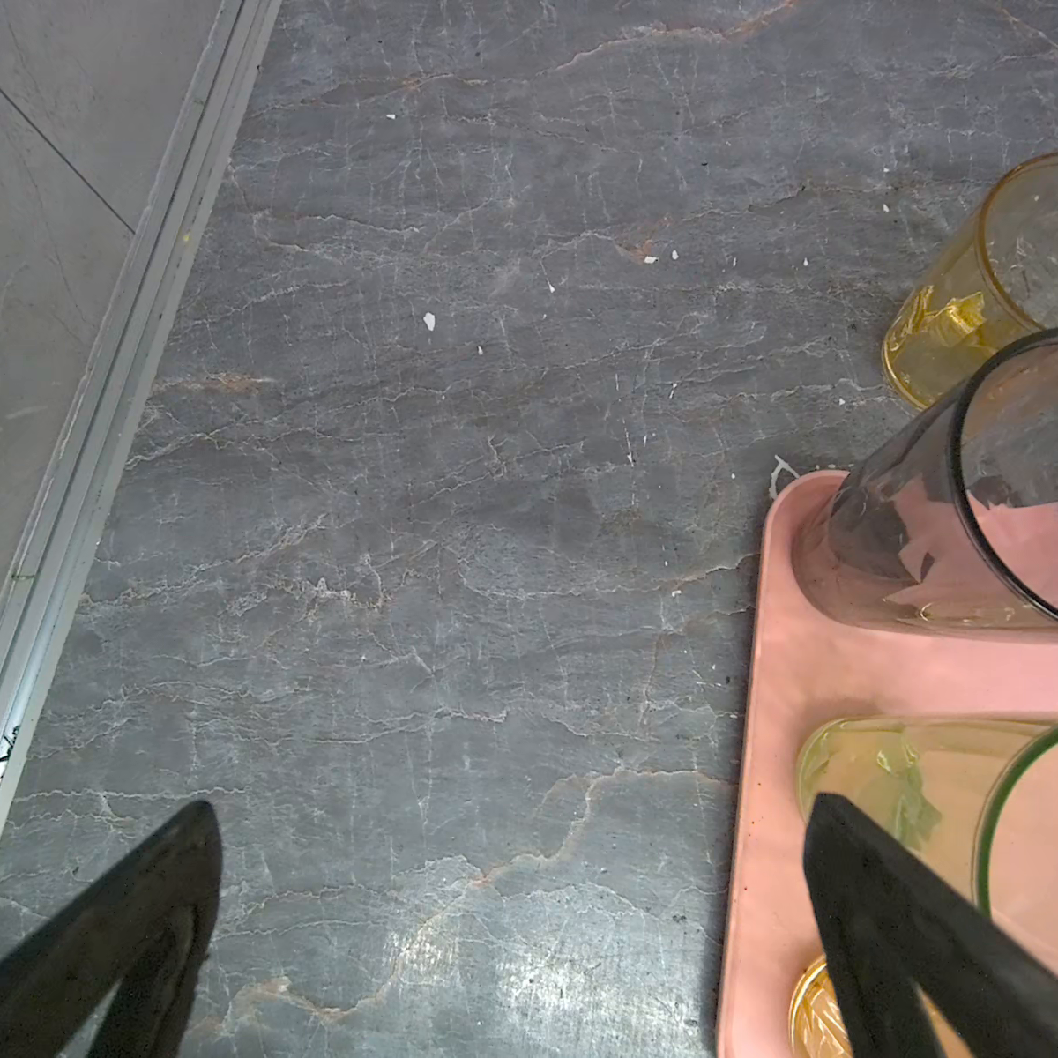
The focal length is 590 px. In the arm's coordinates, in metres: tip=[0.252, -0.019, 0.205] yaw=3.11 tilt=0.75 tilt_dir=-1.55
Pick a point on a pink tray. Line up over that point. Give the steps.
Pink tray: pixel (830, 670)
Going straight down, the gripper lands at: (530, 742)
Gap right in the picture ≈ 0.143 m
Gap up in the picture ≈ 0.031 m
Picture right, in the arm's axes = (cos(yaw), sin(yaw)) = (cos(3.11), sin(3.11)) = (-1.000, 0.032)
Picture up, in the arm's axes = (-sin(yaw), cos(yaw)) = (-0.032, -1.000)
Move = gap right × picture right + gap up × picture up = 0.143 × (-1.000, 0.032) + 0.031 × (-0.032, -1.000) = (-0.144, -0.026) m
Target = tip + move = (0.252, -0.019) + (-0.144, -0.026) = (0.108, -0.045) m
Distance to move = √((-0.144)² + (-0.026)²) = 0.146 m
Lined up already (within 0.02 m)? 0.146 ≥ 0.02, so no
